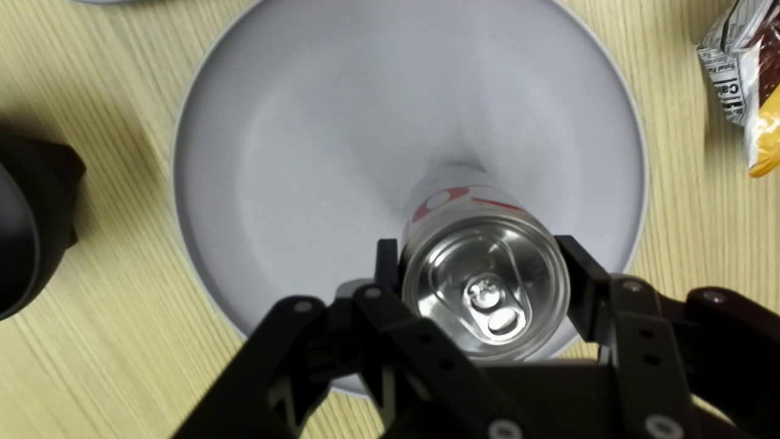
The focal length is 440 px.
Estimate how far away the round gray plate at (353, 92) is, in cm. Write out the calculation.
Actual size ≈ 25.0 cm
Opposite edges: (174, 181), (632, 103)
Size in the image = √((632 - 174)² + (181 - 103)²) = 465 px
Distance from the camera = focal length · actual size / size in the image = 440 · 25.0 / 465 = 23.7 cm
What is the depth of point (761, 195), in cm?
25.3
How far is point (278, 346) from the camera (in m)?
0.10
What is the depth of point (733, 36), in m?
0.20
